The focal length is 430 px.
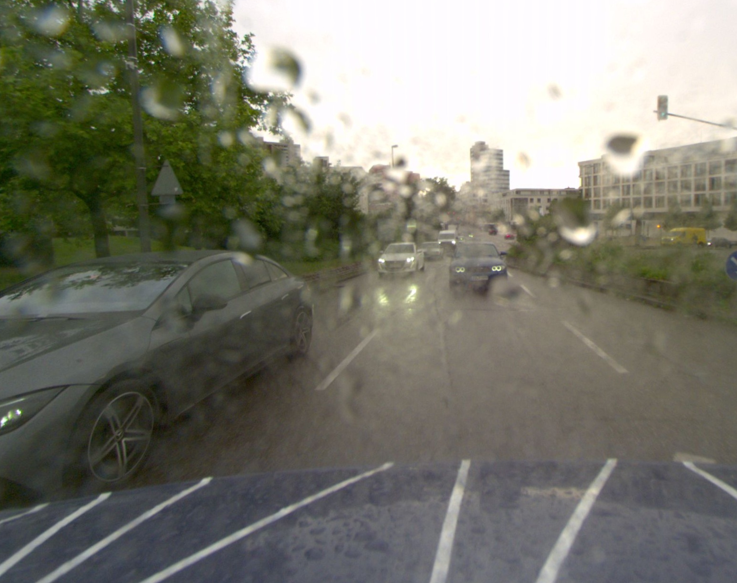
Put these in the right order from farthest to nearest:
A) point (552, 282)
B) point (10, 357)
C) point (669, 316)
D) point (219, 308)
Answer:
point (552, 282), point (669, 316), point (219, 308), point (10, 357)

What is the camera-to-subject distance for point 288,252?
1971 cm

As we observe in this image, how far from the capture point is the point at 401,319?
9254mm

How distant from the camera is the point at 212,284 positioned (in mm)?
4805

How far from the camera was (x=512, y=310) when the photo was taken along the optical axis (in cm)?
939

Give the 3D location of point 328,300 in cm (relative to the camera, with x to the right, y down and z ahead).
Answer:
(-97, 22, 1303)

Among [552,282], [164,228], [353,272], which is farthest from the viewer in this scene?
[164,228]

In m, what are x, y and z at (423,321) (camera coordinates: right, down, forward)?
(1.18, 0.60, 8.84)

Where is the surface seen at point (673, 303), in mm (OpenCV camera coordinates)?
(6227, 323, 7781)

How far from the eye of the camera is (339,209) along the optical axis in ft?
78.9

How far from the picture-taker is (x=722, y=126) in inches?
572

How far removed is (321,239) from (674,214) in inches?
2226

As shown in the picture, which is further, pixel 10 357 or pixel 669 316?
pixel 669 316

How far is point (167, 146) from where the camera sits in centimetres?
1216

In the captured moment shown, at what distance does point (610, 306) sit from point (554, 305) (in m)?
1.25

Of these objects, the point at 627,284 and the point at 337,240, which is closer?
the point at 627,284

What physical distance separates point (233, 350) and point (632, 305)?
804cm

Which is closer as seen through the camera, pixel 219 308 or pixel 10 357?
pixel 10 357

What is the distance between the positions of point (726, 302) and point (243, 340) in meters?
7.97

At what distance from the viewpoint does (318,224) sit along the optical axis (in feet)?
79.3

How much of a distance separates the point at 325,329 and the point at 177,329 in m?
4.81

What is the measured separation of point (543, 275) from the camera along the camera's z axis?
590 inches

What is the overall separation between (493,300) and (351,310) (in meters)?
3.62
